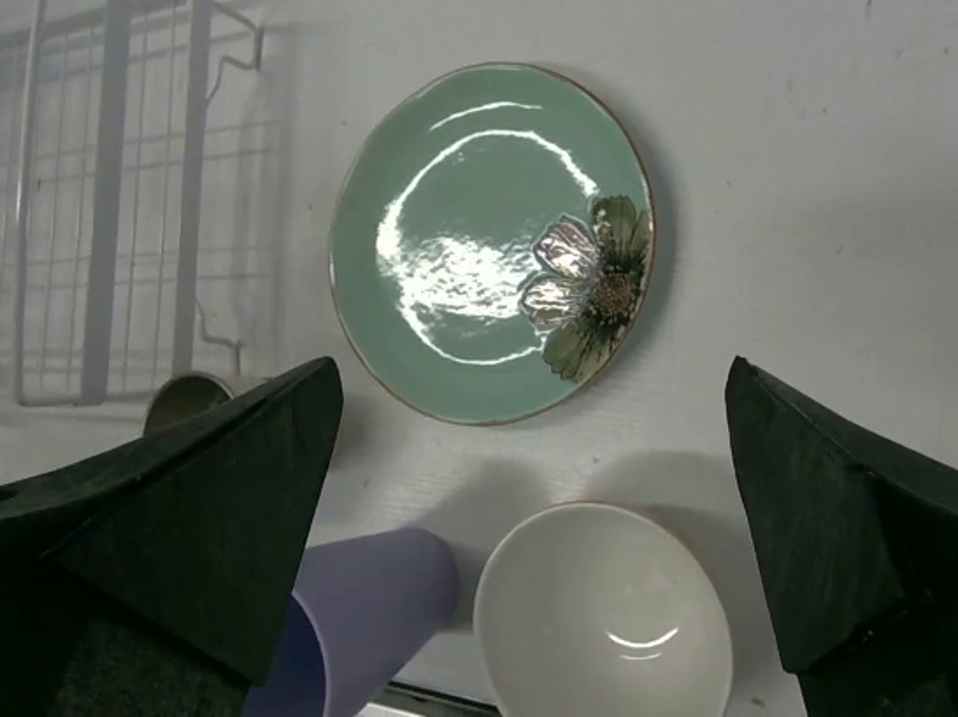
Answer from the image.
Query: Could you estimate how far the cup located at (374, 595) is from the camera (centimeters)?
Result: Its depth is about 31.5 cm.
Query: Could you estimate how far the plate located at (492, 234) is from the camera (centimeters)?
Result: Its depth is about 39.4 cm.
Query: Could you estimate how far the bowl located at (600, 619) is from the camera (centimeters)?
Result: Its depth is about 35.9 cm.
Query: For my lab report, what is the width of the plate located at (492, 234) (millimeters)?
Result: My estimate is 196 mm.
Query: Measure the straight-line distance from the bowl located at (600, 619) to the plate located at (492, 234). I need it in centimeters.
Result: Best guess: 21.6 cm.
